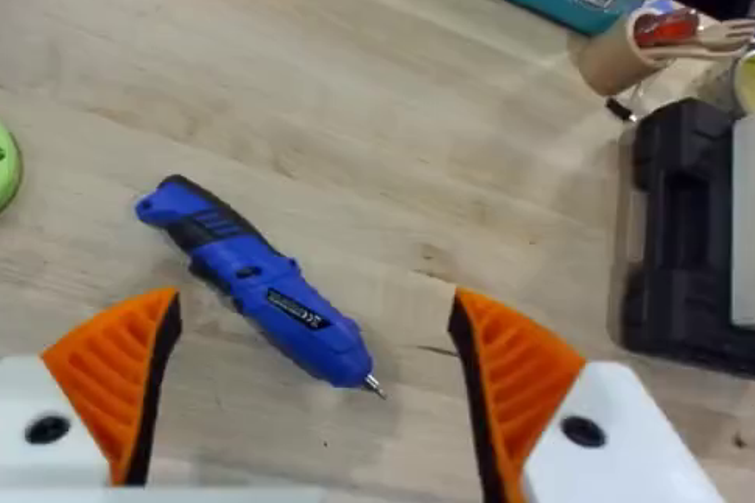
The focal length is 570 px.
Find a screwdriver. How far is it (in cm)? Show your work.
Pixel: (254, 284)
Edge pixels: (156, 189), (381, 389)
Apparent size = √((381 − 156)² + (389 − 189)²) = 301 px
Actual size ≈ 22.3 cm
Distance from the camera = focal length × actual size ÷ apparent size = 570 × 22.3 ÷ 301 = 42.2 cm
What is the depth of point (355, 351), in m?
0.395
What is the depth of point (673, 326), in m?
0.455
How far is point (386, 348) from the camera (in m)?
0.449
